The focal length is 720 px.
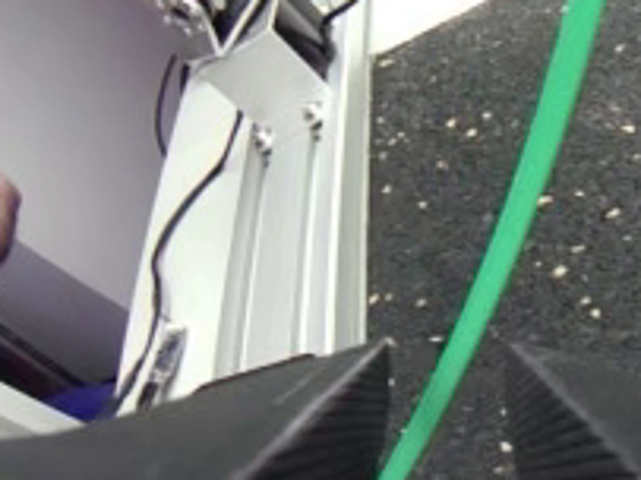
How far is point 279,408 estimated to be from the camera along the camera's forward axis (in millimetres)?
78

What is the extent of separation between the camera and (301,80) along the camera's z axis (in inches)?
16.56

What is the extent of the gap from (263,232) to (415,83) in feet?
0.412

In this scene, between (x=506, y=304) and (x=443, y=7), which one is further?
(x=443, y=7)

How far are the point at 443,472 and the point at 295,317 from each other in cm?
10.9

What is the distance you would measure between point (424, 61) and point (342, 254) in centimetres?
13.8

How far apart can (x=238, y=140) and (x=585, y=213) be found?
0.309 m

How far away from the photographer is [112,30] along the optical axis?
1845mm

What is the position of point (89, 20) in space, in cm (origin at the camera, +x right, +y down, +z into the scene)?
(-63.1, -56.1, 178.6)

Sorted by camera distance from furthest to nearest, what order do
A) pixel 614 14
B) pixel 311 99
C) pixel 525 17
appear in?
pixel 311 99 → pixel 525 17 → pixel 614 14

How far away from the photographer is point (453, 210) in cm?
34.5

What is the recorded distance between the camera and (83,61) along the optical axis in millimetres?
1735

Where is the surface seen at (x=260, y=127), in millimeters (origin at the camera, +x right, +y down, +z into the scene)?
(-38, -69, 445)

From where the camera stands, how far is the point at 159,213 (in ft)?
1.899

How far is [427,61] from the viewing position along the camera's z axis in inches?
16.53

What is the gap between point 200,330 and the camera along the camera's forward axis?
456mm

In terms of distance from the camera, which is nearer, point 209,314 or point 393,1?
point 209,314
